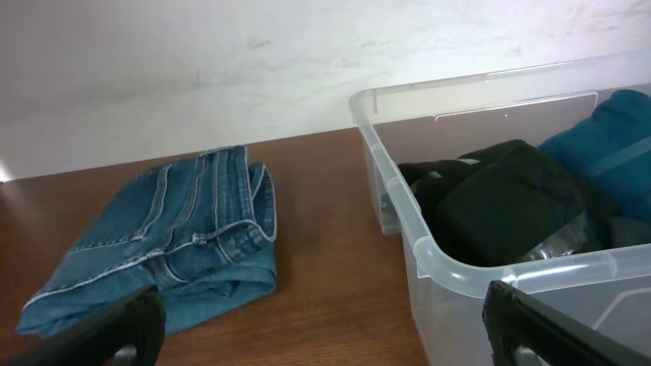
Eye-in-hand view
Q1. To spot the black garment near (500,198) near the end of an edge-to-edge sweep of the photo, should the sweep begin at the left or right edge?
A1. left

Q2. If the black garment near (500,198) were pushed a little toward the right edge of the frame, would it get farther from the centre?
A2. yes

Q3. If the dark blue garment near (179,237) gets towed away from the middle of the image, which side goes last, right or left?
A3. right

